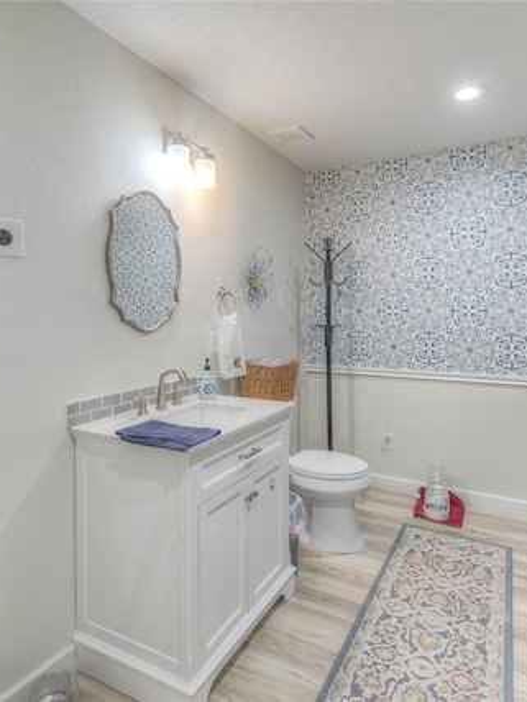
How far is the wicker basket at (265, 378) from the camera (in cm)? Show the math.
Edge pixels: (238, 380), (297, 380)
Physical size ~ 33.5 cm
Apparent size = 297 - 238 = 59 px
Focal length ~ 430 px
Depth = focal length * physical size / apparent size = 430 * 33.5 / 59 = 244.2 cm
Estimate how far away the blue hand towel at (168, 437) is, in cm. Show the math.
Edge pixels: (116, 434), (220, 431)
Physical size ~ 34.4 cm
Apparent size = sqrt((220 - 116)**2 + (434 - 431)**2) = 104 px
Depth = focal length * physical size / apparent size = 430 * 34.4 / 104 = 142.2 cm
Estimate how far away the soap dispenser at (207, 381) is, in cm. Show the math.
Edge pixels: (207, 358), (207, 399)
Physical size ~ 20.1 cm
Apparent size = 399 - 358 = 41 px
Depth = focal length * physical size / apparent size = 430 * 20.1 / 41 = 210.8 cm
